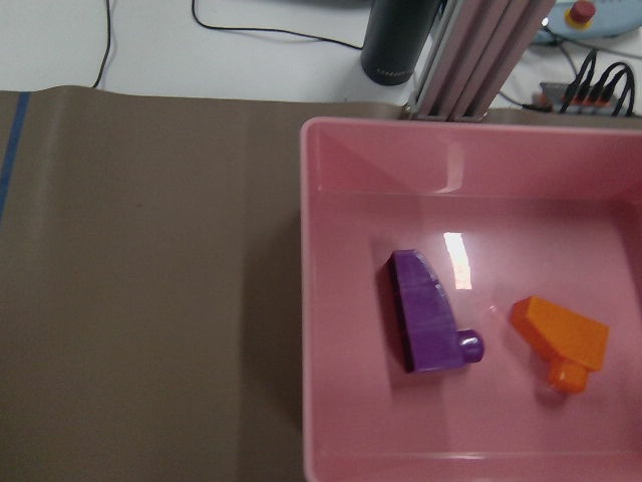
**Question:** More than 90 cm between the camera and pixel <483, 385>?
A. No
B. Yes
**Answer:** A

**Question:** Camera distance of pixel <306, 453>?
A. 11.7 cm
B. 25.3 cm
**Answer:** B

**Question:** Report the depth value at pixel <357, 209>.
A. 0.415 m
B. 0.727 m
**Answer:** A

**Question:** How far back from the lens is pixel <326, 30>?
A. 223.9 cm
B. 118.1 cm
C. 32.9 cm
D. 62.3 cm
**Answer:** D

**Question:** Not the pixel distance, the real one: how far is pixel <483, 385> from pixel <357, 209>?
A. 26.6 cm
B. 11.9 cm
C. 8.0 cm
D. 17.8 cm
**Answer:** D

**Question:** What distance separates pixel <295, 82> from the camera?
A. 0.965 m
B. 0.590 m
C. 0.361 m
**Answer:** B

